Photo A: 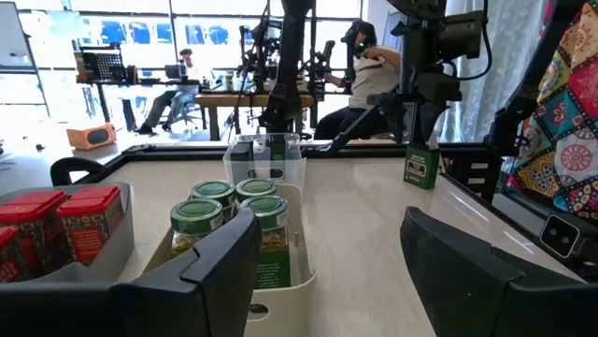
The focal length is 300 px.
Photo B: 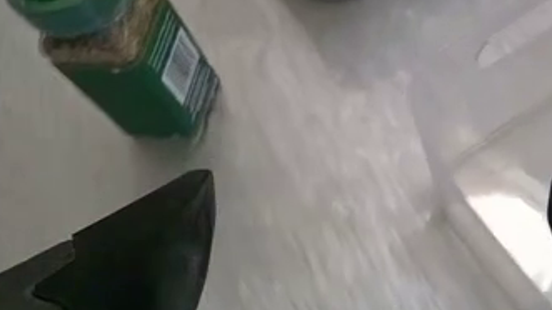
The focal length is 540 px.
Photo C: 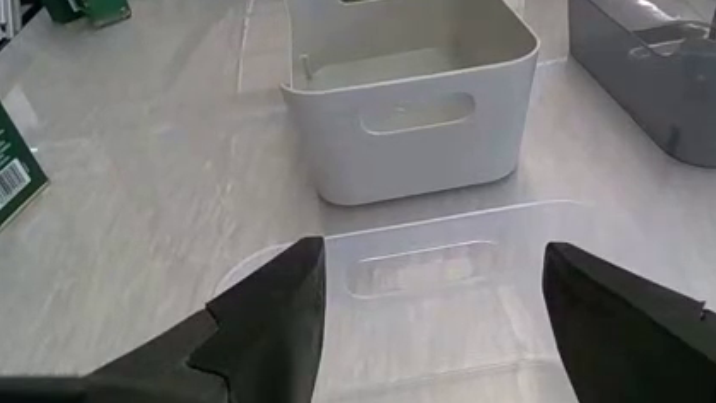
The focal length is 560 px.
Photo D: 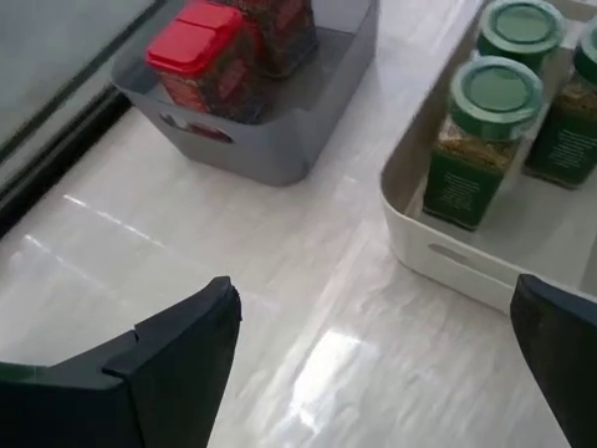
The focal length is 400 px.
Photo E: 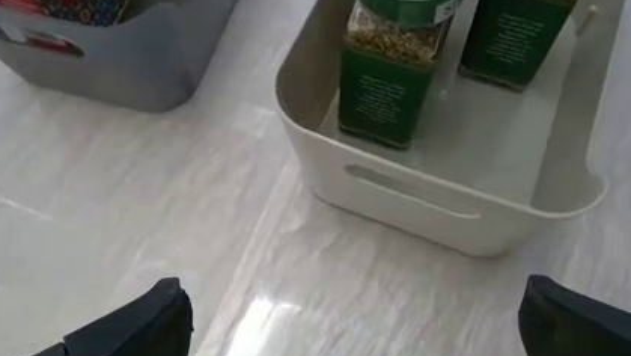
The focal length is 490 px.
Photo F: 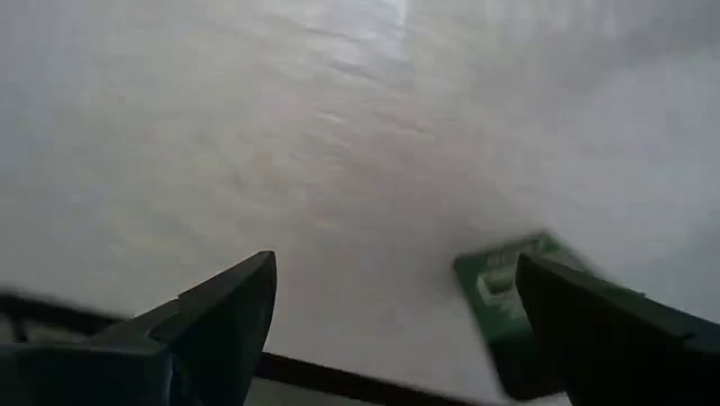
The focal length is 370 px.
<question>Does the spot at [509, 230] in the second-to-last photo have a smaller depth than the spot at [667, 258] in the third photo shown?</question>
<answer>Yes.</answer>
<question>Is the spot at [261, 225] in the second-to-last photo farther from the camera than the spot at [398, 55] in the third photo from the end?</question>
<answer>No.</answer>
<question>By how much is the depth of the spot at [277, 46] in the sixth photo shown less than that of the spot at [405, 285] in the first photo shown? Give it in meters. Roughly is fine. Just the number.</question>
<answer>0.2</answer>
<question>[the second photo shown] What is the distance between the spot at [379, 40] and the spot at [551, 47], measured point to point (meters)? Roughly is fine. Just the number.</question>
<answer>0.1</answer>
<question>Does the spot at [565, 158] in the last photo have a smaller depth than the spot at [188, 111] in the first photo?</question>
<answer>Yes.</answer>
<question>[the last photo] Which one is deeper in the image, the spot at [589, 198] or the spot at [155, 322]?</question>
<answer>spot at [589, 198]</answer>
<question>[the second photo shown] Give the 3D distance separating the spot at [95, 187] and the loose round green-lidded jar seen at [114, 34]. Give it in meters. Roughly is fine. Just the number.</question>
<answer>0.1</answer>
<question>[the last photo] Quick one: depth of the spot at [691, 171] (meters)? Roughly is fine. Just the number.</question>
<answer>0.2</answer>
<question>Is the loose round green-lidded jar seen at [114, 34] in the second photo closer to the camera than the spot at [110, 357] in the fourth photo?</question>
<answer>No.</answer>
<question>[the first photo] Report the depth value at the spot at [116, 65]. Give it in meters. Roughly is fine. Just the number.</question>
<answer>2.8</answer>
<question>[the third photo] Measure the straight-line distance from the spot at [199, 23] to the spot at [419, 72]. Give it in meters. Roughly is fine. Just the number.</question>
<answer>0.3</answer>
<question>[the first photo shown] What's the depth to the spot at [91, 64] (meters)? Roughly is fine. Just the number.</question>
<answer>2.7</answer>
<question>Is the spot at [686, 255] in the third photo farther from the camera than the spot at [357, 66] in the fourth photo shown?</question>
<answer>No.</answer>
